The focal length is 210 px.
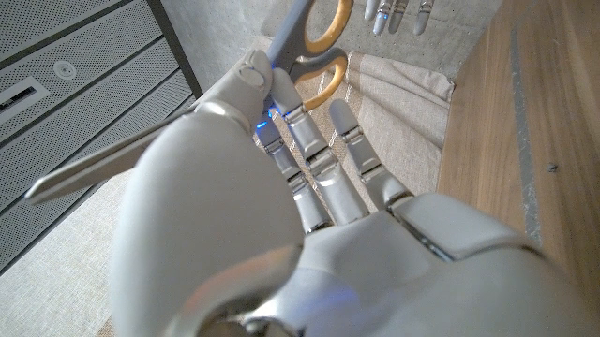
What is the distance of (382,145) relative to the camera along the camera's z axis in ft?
2.095

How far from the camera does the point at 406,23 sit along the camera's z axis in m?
0.741

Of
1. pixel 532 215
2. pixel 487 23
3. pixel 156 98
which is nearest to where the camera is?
pixel 532 215

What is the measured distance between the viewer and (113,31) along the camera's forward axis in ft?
3.420

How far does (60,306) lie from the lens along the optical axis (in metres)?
0.427

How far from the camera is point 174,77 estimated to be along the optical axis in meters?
1.396

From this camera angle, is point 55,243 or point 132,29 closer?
point 55,243

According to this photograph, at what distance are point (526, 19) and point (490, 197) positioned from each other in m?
0.381

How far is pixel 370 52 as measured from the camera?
34.21 inches

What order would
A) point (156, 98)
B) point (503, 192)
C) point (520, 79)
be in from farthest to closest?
point (156, 98) > point (520, 79) > point (503, 192)

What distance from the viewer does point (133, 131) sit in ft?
4.173

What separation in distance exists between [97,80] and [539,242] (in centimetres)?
158.9

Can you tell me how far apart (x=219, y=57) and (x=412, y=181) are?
4.105 feet

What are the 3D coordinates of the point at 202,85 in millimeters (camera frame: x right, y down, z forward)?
(-696, -608, 1570)

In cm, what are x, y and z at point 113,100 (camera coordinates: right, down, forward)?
(-99.0, -36.5, 113.8)

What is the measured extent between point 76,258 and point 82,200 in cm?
90.2

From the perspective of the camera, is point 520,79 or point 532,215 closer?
point 532,215

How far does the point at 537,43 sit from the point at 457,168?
235 mm

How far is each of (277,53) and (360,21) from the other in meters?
0.865

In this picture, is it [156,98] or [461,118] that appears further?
[156,98]

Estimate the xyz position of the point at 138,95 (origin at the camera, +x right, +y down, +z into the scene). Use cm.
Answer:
(-92.9, -42.1, 123.3)

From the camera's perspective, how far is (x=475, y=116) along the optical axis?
1.605 ft

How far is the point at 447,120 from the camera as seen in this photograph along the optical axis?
68.2 centimetres
